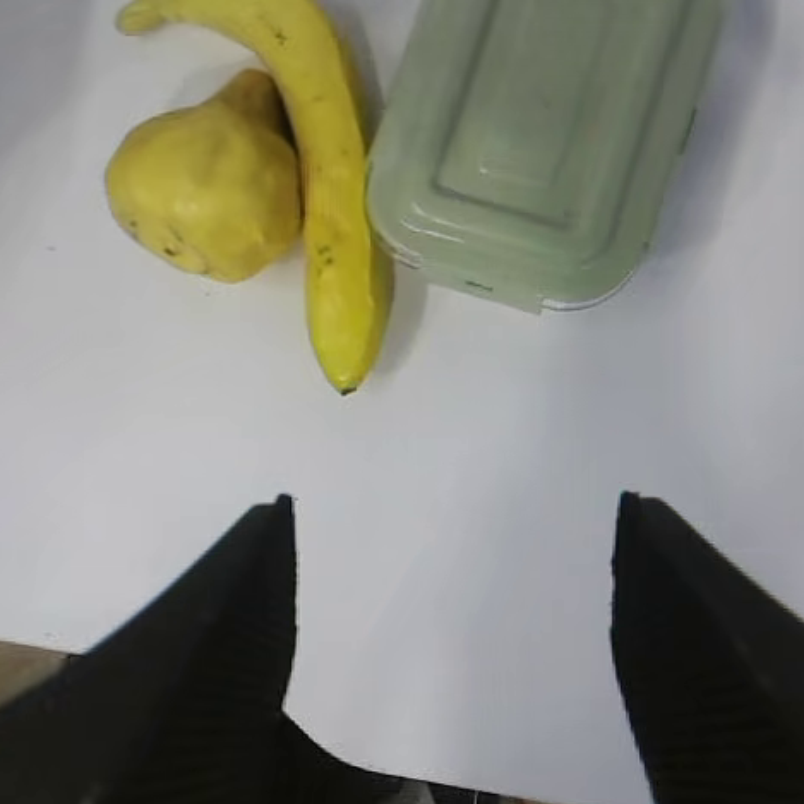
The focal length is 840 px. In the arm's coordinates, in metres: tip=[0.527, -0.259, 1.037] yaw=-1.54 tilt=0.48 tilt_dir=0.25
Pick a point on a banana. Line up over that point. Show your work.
Banana: at (319, 172)
Where the gripper would land: (501, 462)
Offset right in the image: about -0.068 m
Offset up in the image: about 0.113 m
Image right, in the arm's axes = (cos(yaw), sin(yaw)) = (cos(-1.54), sin(-1.54)) = (0.031, -1.000)
Image up, in the arm's axes = (-sin(yaw), cos(yaw)) = (1.000, 0.031)
Move = offset right * image right + offset up * image up = -0.068 * (0.031, -1.000) + 0.113 * (1.000, 0.031) = (0.111, 0.072) m
Goal = tip + move = (0.527, -0.259) + (0.111, 0.072) = (0.638, -0.187) m
Length of the move = sqrt(0.111^2 + 0.072^2) = 0.132 m
Lined up before moving (within 0.02 m)? 0.132 >= 0.02, so no
